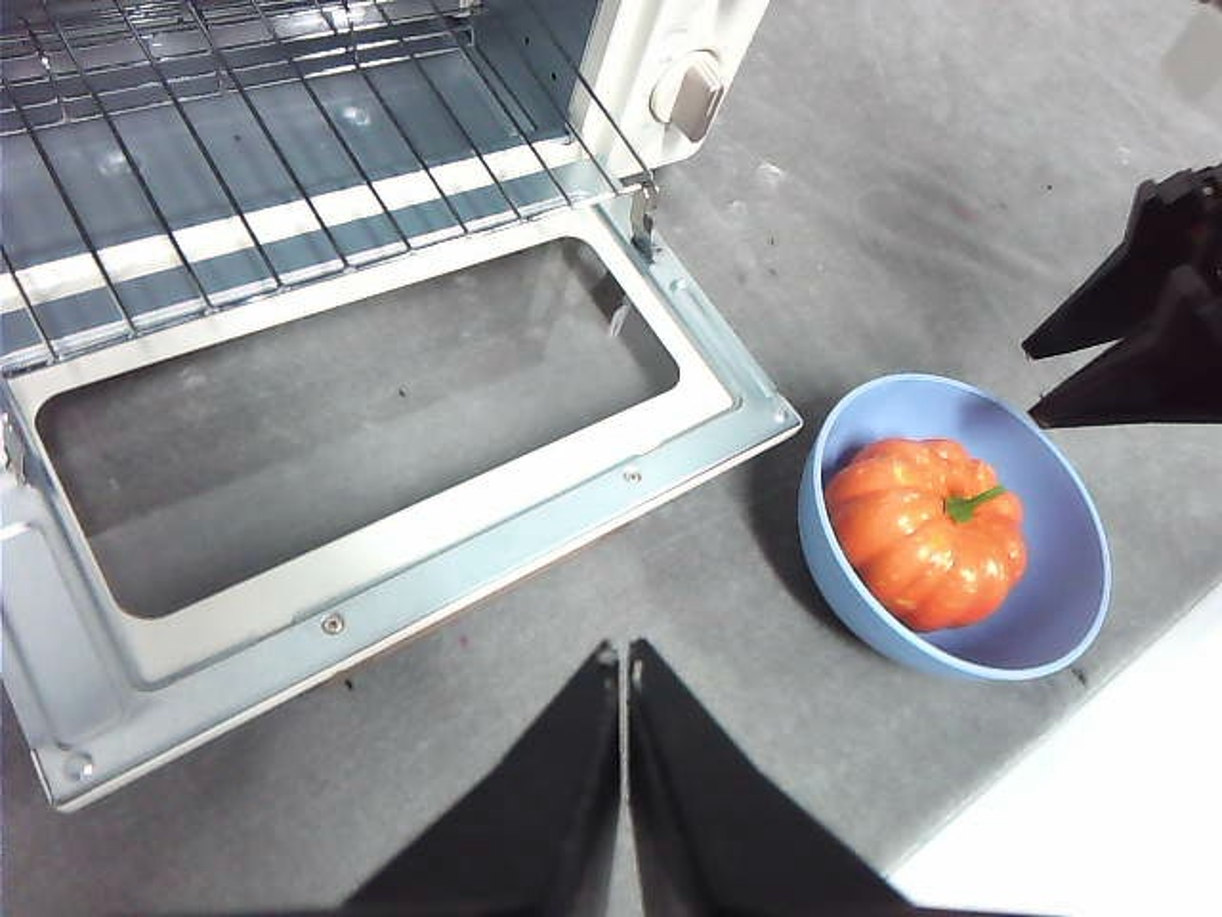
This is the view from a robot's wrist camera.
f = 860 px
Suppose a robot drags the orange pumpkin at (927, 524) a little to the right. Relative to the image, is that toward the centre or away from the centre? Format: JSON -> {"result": "away from the centre"}
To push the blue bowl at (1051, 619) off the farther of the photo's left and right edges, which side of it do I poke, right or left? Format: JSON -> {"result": "right"}
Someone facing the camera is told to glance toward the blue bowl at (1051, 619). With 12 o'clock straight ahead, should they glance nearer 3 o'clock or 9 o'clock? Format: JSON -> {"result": "9 o'clock"}
